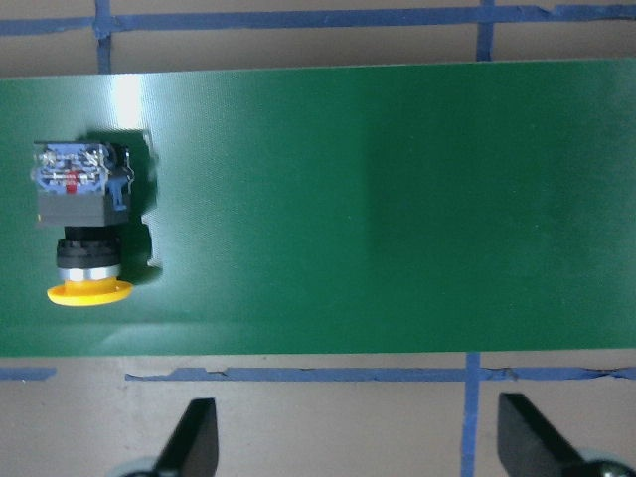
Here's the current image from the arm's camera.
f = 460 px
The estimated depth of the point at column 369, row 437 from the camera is 340 millimetres.
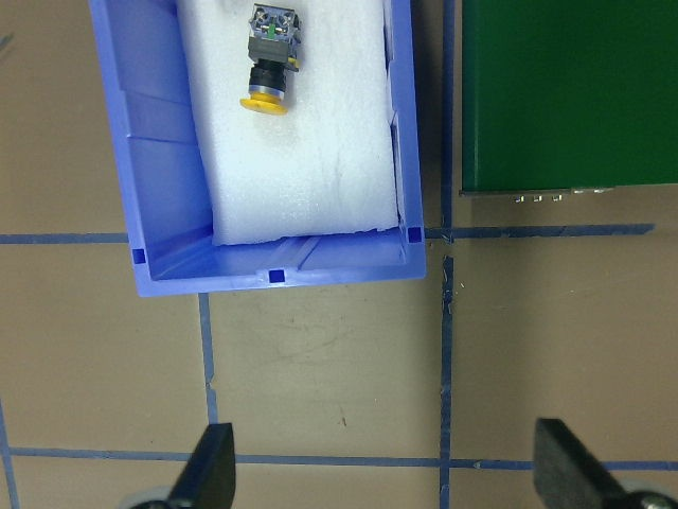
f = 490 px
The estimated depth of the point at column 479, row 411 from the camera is 490 millimetres.
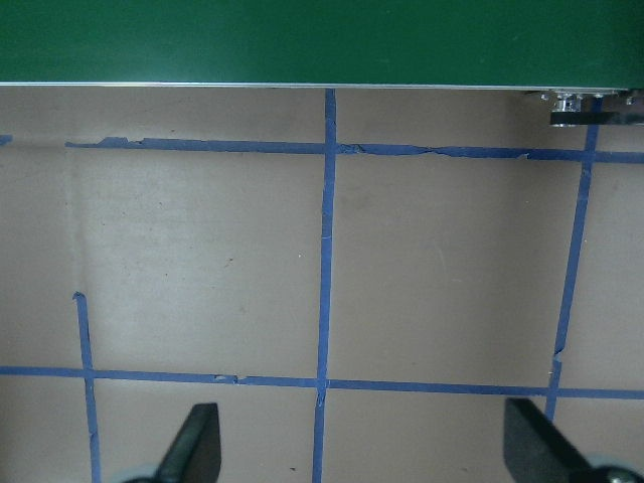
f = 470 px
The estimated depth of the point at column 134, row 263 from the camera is 466 millimetres.
